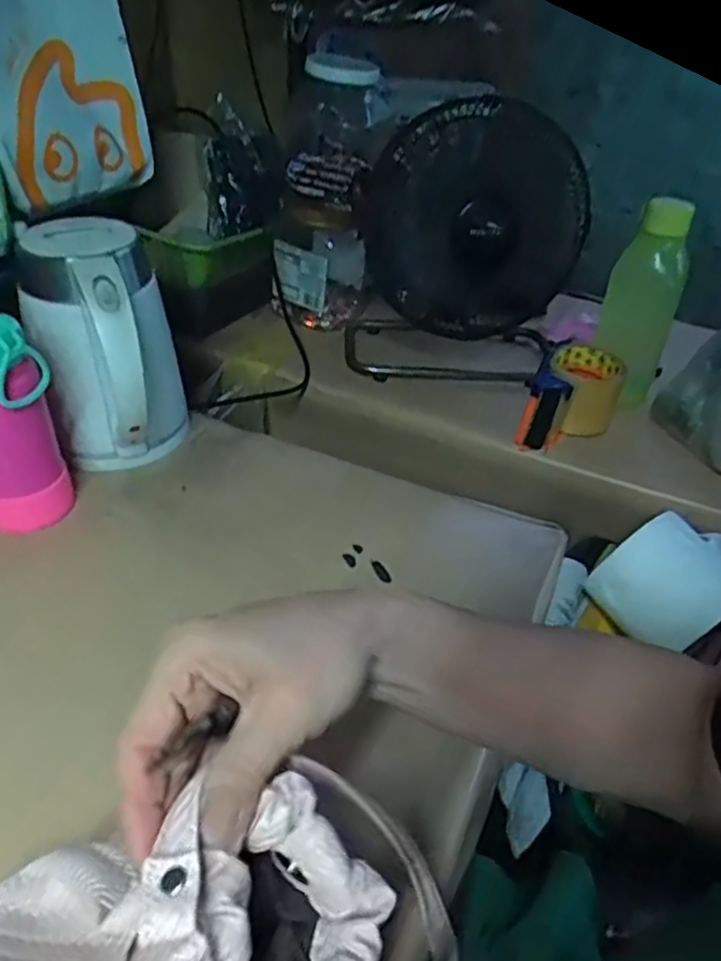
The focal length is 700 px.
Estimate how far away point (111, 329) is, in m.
0.598
